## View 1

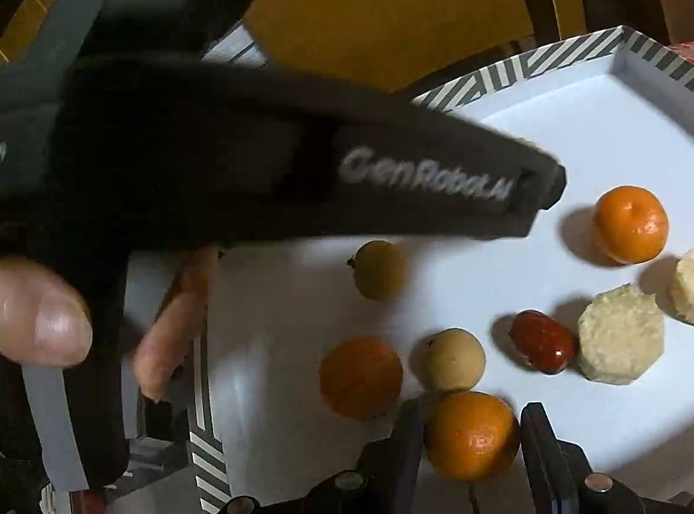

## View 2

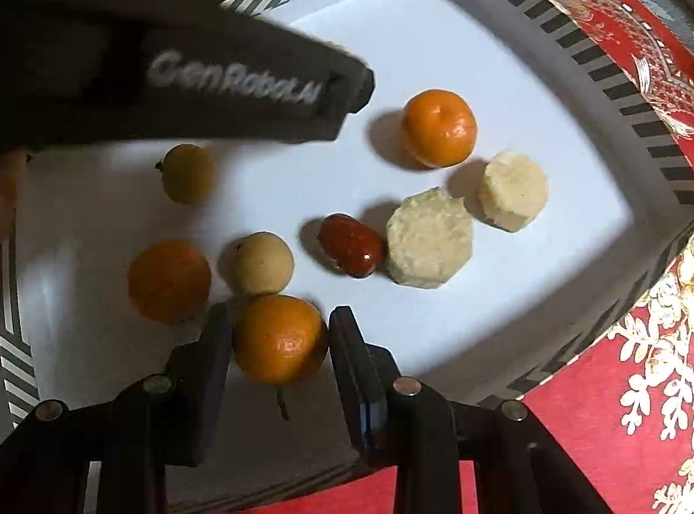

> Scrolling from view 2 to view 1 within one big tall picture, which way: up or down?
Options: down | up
up
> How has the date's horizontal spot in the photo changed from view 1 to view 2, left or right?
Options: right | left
left
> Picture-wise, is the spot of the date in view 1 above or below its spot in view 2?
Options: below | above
below
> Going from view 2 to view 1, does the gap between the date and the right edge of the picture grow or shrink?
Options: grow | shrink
shrink
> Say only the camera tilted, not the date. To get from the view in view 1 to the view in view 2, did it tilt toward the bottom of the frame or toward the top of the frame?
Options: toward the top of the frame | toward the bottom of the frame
toward the bottom of the frame
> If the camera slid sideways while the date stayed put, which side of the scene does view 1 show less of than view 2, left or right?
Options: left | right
right
